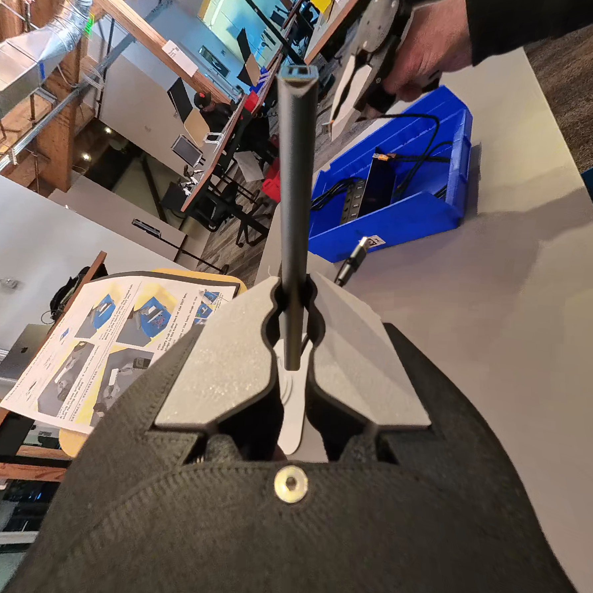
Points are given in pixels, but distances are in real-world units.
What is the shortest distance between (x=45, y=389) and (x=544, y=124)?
879 mm

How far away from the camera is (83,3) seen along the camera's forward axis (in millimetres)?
3084

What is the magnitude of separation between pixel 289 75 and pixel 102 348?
1.792 feet

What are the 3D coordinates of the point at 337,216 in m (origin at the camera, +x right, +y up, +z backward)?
(0.095, 0.187, -0.631)

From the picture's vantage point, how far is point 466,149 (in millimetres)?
412

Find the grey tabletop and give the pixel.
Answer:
(457,325)

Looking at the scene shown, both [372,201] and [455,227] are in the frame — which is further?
[372,201]

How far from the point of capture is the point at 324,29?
1.470 meters

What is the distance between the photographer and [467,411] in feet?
0.216

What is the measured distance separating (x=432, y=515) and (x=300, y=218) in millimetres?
79

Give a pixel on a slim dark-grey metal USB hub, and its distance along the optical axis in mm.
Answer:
(294,194), 82 mm

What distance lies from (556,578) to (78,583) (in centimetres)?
7.2

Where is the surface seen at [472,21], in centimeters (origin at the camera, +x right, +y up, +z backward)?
(17.6, 27.6, -27.4)

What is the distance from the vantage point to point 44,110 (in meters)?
4.304

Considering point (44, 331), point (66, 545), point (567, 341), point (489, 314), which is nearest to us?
point (66, 545)

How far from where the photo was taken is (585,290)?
0.876 ft

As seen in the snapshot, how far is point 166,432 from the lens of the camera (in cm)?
6.1

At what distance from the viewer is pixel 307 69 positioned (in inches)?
2.72

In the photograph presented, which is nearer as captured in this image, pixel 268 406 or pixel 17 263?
pixel 268 406
